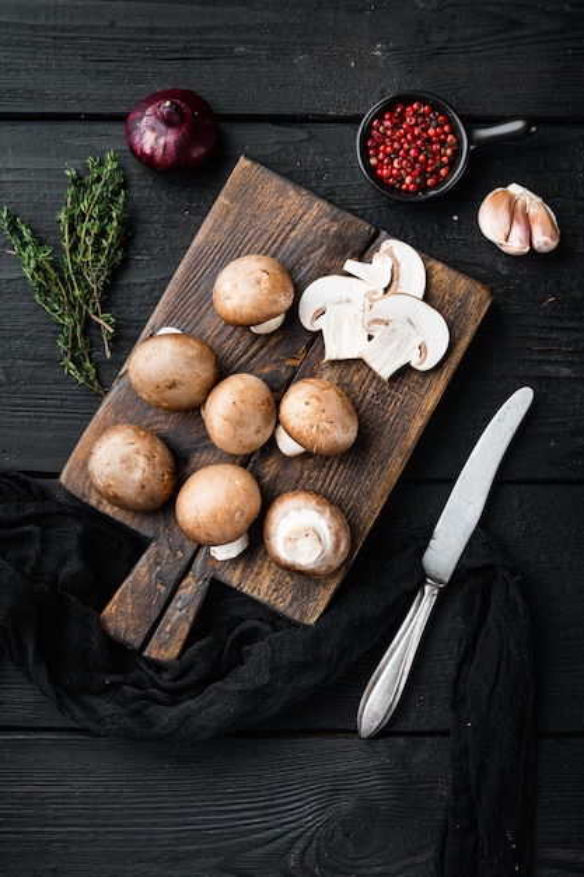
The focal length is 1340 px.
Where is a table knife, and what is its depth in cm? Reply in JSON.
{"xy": [441, 561], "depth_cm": 80.6}
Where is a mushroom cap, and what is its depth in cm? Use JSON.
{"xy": [172, 370], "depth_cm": 76.8}
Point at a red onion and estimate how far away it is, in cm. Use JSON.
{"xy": [171, 129], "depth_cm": 80.0}
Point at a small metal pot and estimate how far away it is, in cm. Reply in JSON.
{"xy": [458, 129], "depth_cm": 80.4}
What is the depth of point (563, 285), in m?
0.831
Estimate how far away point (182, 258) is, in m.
0.836
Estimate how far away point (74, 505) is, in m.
0.825
